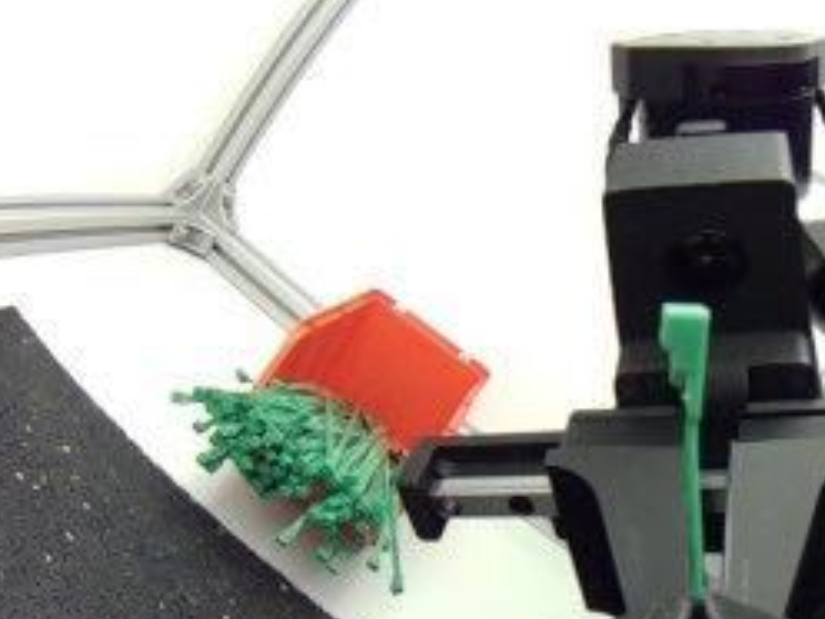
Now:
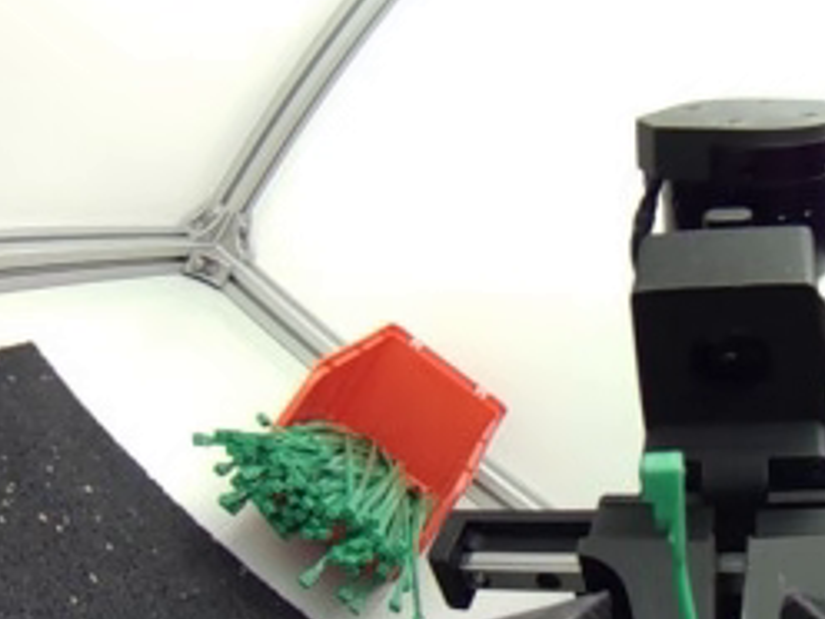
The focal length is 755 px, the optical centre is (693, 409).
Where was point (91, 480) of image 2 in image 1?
[70, 441]
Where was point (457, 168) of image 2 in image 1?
[441, 134]
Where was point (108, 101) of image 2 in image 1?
[92, 68]
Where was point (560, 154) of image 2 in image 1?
[545, 120]
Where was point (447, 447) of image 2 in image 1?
[429, 409]
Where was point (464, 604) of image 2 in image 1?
[433, 534]
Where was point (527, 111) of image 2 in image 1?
[512, 77]
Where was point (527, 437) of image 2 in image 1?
[512, 405]
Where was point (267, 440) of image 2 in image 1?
[246, 398]
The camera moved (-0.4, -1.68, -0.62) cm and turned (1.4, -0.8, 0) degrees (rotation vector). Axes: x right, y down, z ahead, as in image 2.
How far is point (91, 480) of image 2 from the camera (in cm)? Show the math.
In image 1: (70, 441)
Lens distortion: too large to triangulate
Depth by eye ≈ 36.6 cm
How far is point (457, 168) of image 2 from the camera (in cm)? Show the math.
In image 1: (441, 134)
Lens distortion: too large to triangulate
Depth by eye ≈ 76.4 cm
